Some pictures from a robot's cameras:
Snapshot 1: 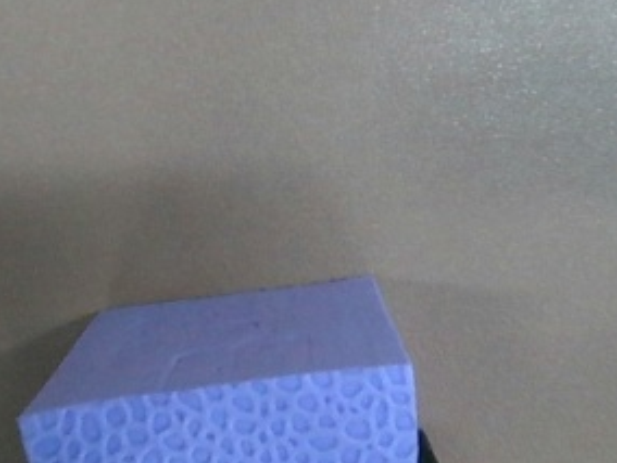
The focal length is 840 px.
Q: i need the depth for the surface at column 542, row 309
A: That's 19cm.
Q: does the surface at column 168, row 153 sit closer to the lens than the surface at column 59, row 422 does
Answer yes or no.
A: no
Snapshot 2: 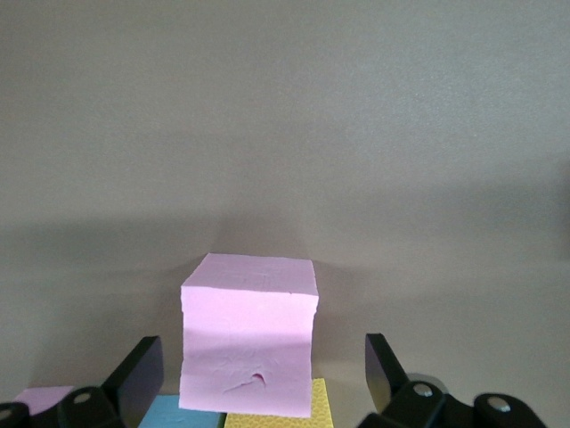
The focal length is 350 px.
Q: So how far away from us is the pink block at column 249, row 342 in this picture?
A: About 15cm.
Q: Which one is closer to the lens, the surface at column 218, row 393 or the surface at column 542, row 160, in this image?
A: The surface at column 218, row 393 is nearer.
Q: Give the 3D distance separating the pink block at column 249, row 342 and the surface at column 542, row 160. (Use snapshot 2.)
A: My estimate is 20cm.
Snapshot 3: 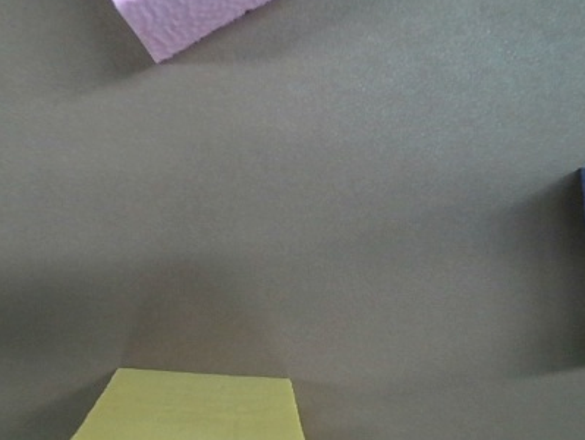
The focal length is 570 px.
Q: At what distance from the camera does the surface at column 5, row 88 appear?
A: Around 18cm.
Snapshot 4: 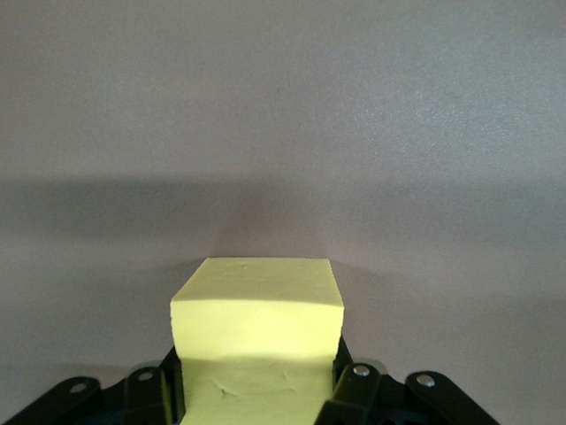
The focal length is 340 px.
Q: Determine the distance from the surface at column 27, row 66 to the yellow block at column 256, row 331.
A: Approximately 17cm.
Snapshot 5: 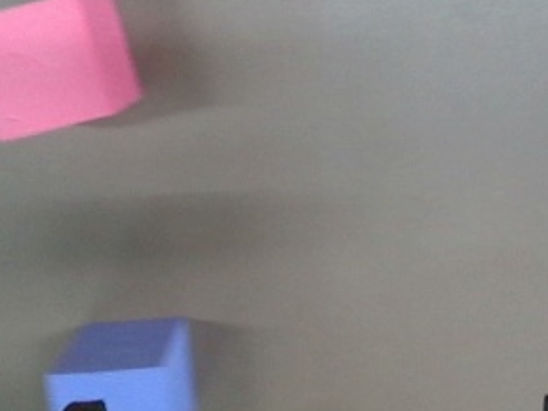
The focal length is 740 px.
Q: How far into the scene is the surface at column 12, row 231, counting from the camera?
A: About 45cm.
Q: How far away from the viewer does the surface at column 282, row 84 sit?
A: 41cm or so.
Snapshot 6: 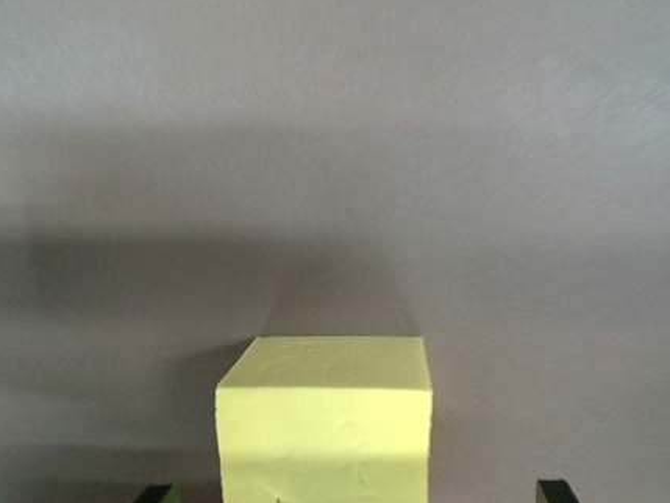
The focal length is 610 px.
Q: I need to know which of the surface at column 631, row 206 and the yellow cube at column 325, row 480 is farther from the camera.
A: The surface at column 631, row 206 is the more distant one.
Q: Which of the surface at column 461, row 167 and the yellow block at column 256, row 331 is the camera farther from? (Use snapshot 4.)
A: I'd go with the surface at column 461, row 167.
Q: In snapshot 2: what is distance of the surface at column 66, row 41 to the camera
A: That's 19cm.
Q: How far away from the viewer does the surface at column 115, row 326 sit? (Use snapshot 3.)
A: Estimated at 19cm.
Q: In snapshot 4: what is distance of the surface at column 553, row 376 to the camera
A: Roughly 18cm.
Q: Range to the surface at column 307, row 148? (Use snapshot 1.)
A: 18cm.
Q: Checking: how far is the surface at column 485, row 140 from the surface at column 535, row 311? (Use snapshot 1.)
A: About 4cm, straight-line.
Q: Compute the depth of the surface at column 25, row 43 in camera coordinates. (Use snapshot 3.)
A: Roughly 18cm from the viewpoint.
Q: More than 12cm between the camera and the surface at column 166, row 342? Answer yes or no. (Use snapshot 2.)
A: yes
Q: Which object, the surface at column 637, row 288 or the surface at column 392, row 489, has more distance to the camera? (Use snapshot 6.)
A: That's the surface at column 637, row 288.
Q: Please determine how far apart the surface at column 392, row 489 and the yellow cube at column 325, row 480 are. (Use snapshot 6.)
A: 2cm or so.
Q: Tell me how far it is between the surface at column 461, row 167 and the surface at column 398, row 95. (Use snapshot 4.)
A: The distance is about 5cm.
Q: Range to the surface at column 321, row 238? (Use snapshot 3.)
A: Somewhere near 20cm.
